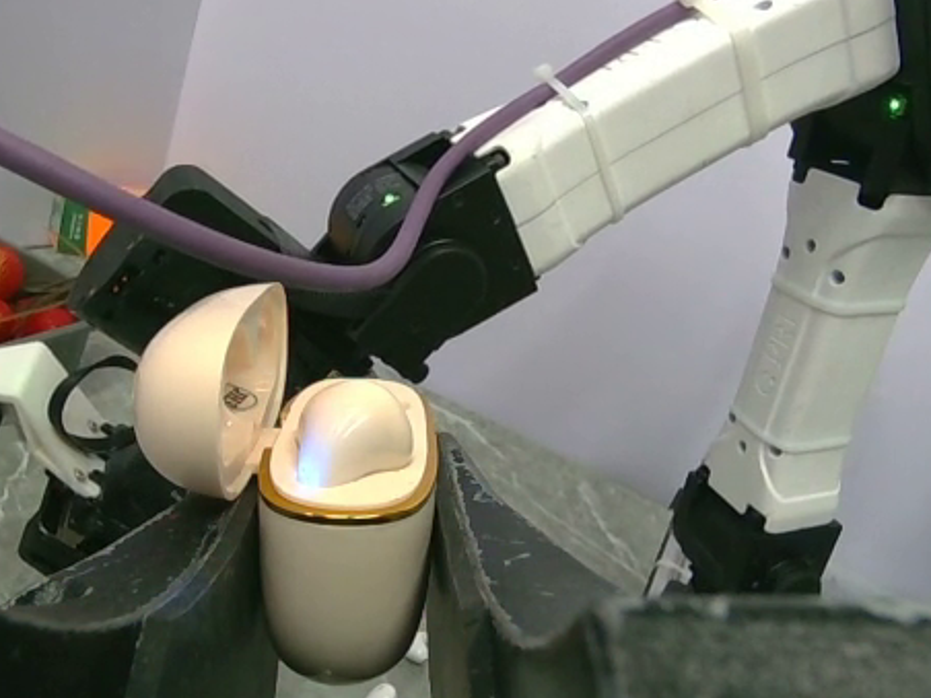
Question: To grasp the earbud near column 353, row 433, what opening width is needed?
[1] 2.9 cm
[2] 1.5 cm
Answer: 2

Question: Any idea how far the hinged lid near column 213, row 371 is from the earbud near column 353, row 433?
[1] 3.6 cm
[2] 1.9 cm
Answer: 2

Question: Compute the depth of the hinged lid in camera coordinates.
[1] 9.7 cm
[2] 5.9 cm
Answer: 1

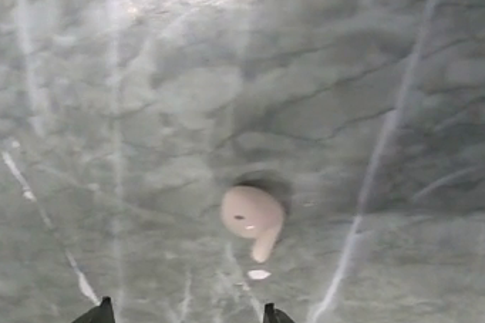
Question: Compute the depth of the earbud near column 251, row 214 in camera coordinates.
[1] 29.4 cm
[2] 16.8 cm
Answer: 2

